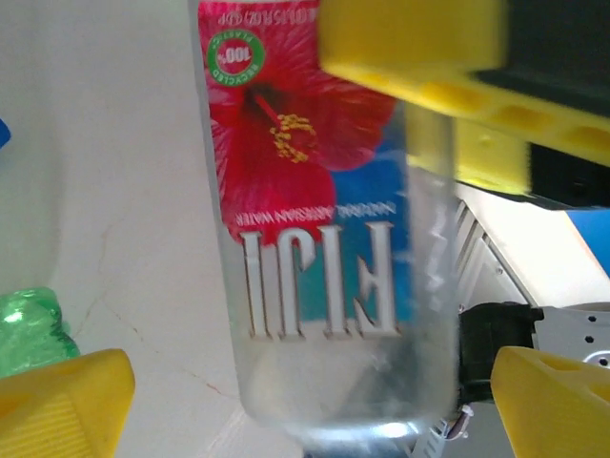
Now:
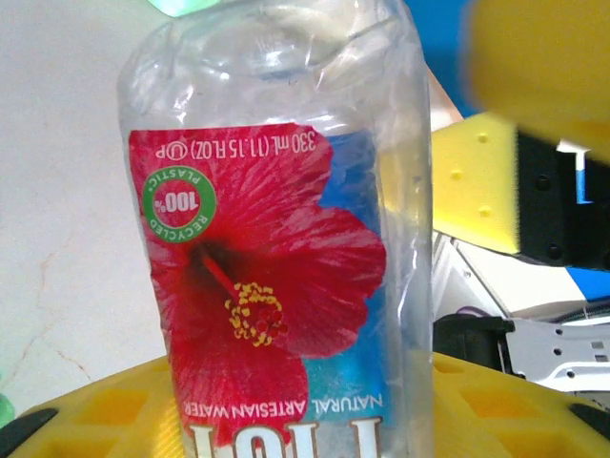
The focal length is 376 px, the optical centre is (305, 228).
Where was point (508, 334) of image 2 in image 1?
[537, 322]
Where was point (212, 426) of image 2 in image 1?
moved
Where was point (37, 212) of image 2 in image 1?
[99, 187]
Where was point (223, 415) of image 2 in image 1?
moved
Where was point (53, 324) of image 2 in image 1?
[112, 289]
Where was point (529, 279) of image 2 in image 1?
[563, 278]
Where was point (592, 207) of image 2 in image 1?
out of view
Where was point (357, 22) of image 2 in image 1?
out of view
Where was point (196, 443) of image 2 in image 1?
moved
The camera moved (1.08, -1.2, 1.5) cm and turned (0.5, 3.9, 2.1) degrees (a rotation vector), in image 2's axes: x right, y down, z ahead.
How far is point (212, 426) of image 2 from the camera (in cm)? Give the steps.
Same point in image 1: it moved, so can't triangulate
Depth ≈ 5.8 cm
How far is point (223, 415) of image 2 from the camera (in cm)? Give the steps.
Same point in image 1: it moved, so can't triangulate
Depth ≈ 5.8 cm
